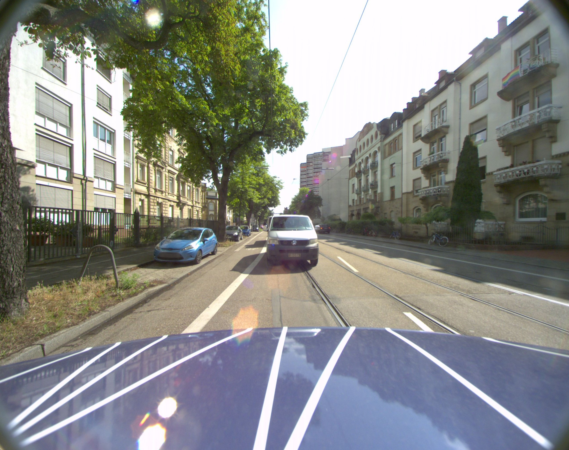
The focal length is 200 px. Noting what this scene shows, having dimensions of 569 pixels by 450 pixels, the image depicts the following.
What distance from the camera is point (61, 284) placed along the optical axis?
205 inches

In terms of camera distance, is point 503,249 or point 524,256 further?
point 503,249

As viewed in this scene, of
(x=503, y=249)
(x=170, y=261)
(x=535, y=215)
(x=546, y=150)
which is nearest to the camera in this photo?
(x=170, y=261)

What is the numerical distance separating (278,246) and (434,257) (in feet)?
28.3

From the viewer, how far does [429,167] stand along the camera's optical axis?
72.6ft

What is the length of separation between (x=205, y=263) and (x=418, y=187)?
27.1m

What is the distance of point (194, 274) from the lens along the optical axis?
7.21 metres

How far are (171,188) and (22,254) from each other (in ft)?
67.4

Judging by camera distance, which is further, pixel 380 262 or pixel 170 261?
pixel 380 262

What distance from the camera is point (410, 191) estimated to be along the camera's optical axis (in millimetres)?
26439

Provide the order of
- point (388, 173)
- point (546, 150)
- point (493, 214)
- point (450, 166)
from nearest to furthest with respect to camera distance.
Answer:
point (546, 150) < point (493, 214) < point (450, 166) < point (388, 173)

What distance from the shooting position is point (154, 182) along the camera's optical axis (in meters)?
23.2

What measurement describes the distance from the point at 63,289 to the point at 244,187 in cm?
2071

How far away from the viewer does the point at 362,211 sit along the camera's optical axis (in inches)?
1410

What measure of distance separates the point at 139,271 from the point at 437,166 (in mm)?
27268

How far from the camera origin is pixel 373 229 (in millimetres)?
27354

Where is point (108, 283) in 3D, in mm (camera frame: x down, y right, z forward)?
(1354, -4301, 4861)

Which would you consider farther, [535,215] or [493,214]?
[493,214]

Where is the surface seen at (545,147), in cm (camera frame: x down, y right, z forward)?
(-525, 1718, 1321)

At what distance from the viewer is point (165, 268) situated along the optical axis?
25.9 ft

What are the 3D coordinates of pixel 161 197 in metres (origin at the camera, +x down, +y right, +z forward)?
(-3.58, -15.23, 24.50)

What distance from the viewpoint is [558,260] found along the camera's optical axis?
900 centimetres

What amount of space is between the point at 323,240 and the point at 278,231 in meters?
11.5
